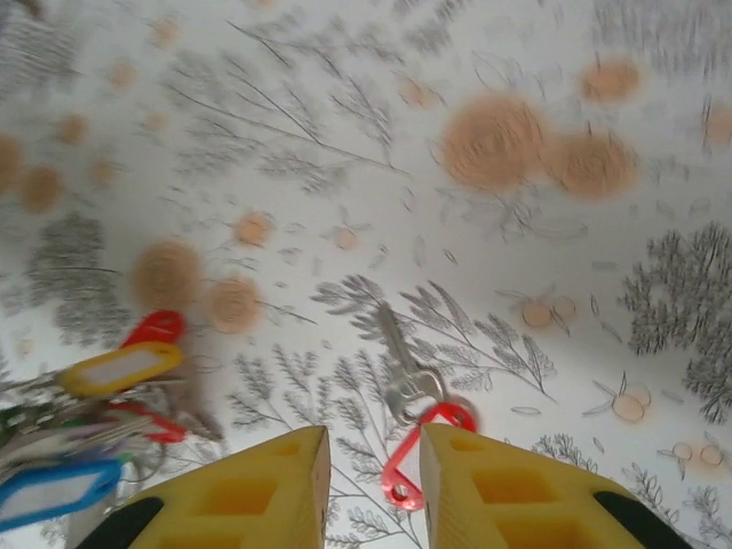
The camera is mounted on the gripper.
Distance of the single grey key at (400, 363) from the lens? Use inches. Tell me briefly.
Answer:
Close to 7.6 inches.
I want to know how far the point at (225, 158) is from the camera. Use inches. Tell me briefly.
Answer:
That's 9.1 inches.
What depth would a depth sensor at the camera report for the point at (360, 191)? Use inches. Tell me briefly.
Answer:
Roughly 8.3 inches from the viewpoint.
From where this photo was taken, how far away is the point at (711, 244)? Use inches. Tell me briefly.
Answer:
I'd say 6.8 inches.
